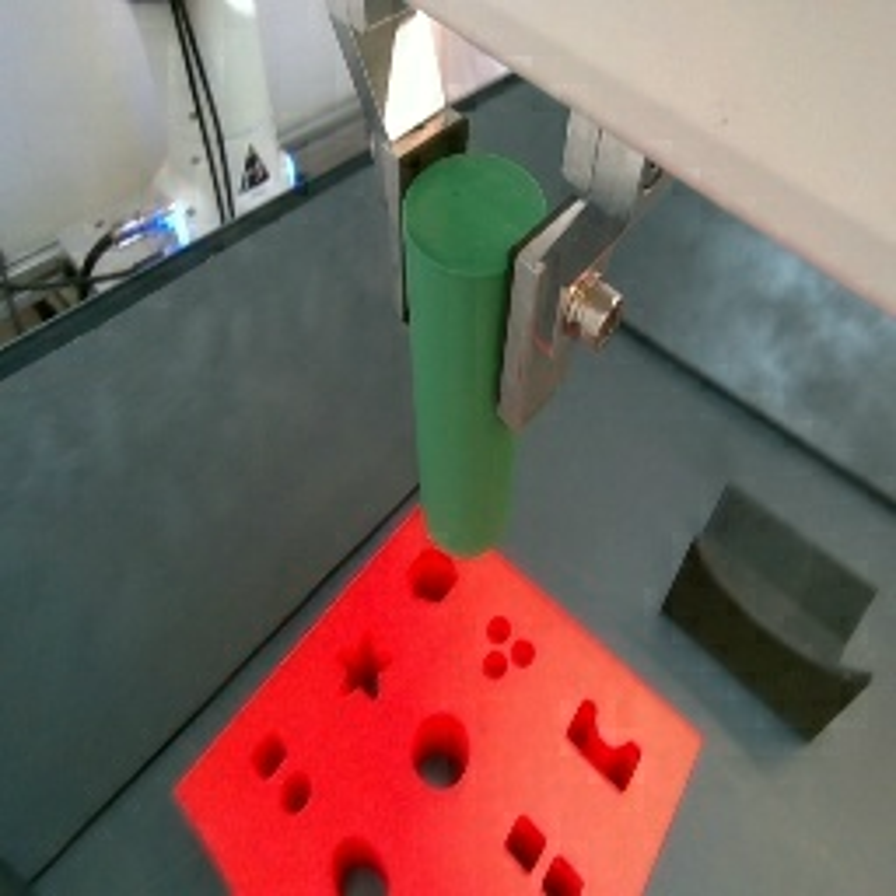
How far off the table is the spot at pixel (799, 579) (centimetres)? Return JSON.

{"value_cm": 1.9}

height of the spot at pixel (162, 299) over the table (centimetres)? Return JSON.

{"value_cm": 15.4}

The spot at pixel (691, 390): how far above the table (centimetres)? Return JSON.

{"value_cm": 0.0}

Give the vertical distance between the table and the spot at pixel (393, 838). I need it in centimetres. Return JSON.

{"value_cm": 5.0}

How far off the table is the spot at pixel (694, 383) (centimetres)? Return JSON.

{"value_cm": 0.0}

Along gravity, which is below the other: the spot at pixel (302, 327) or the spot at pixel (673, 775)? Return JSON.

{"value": "spot at pixel (673, 775)"}

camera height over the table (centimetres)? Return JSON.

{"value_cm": 38.9}

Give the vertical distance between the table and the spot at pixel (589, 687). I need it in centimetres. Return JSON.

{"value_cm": 5.0}

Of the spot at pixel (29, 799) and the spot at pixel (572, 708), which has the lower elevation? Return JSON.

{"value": "spot at pixel (29, 799)"}

